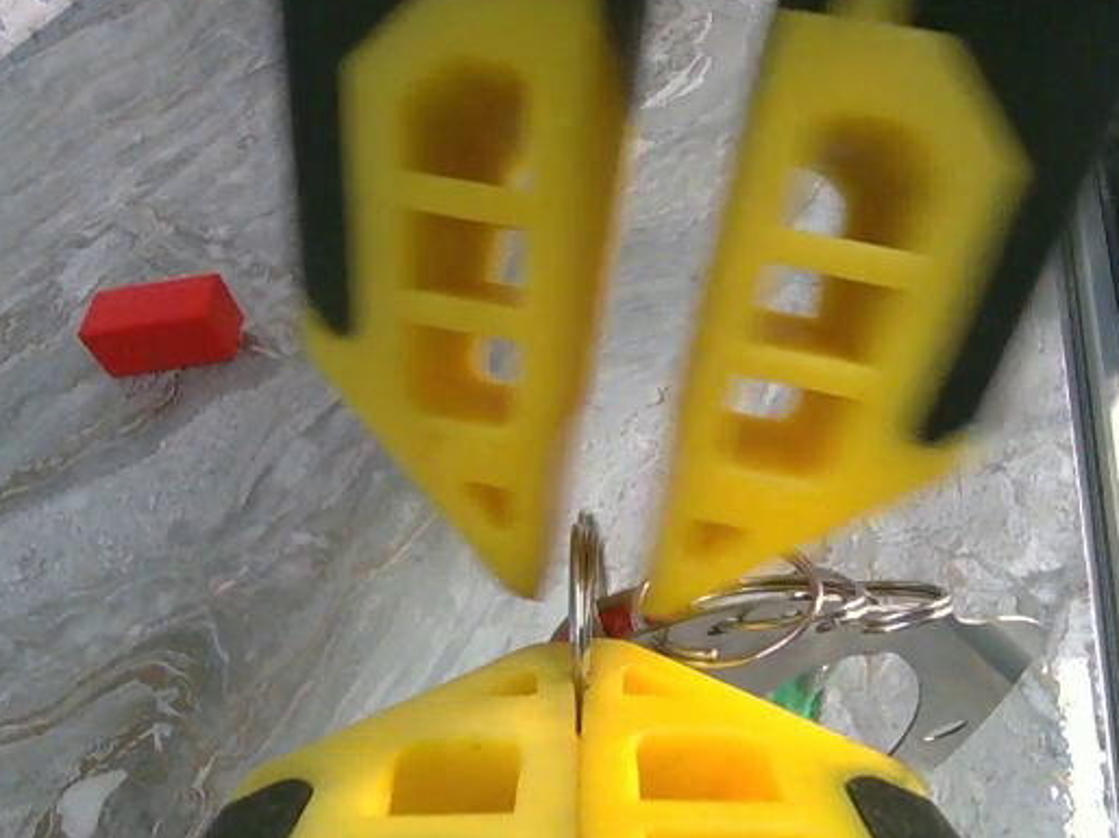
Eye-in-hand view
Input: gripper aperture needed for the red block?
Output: 0.040 m
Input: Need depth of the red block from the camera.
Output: 0.371 m
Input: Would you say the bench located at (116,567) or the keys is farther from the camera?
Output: the bench
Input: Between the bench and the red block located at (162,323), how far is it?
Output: 0.107 m
